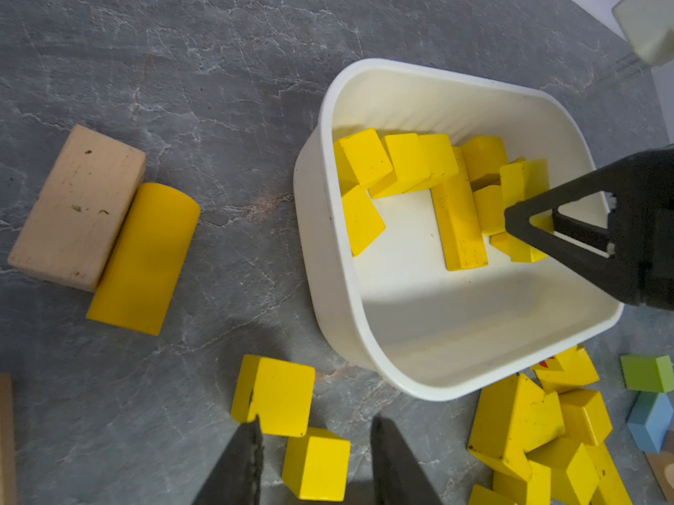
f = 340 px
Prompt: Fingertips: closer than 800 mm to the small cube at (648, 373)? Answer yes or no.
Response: Yes

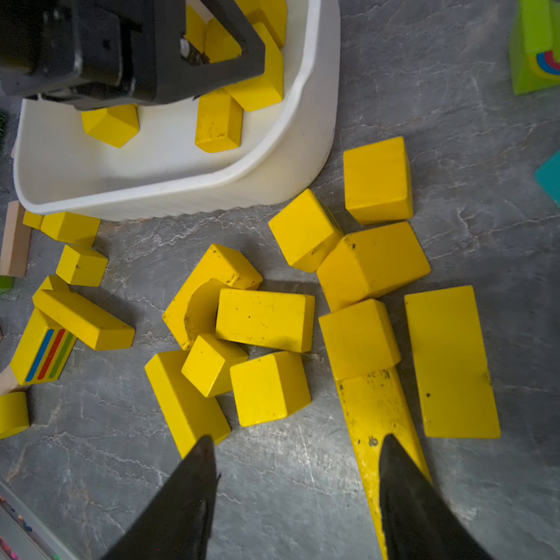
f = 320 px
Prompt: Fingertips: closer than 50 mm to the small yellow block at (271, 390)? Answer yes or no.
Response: No

